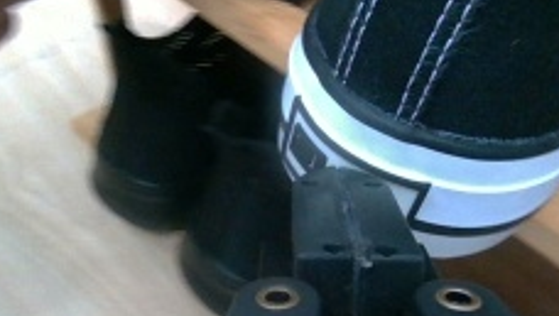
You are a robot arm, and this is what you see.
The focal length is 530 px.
Taking pixel 324,226 as the reference, pixel 484,184 is farther away by 3.8 cm.
The depth at pixel 182,106 is 28.2 cm.
Seen from the camera, pixel 158,309 lies at a depth of 30.8 cm.
Pixel 373,172 appears at a camera distance of 12.3 cm.
The distance between the lens and pixel 535,241 is 13.4 cm.
The depth of pixel 361,1 is 13.0 cm.
The distance separating pixel 535,241 and pixel 373,172 is roughly 4.8 cm.
Pixel 484,184 and pixel 361,1 are 5.3 cm apart.
